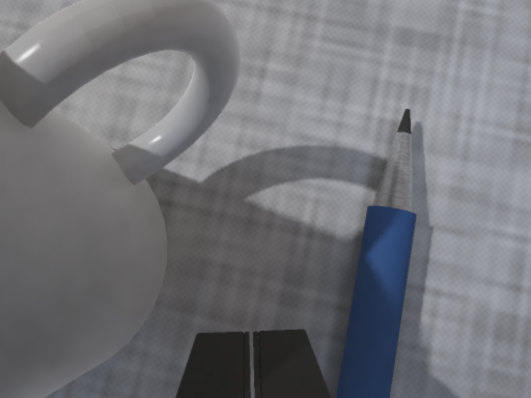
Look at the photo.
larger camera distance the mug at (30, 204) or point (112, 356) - Point (112, 356)
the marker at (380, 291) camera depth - 5.2 inches
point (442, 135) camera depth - 5.9 inches
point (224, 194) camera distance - 5.8 inches
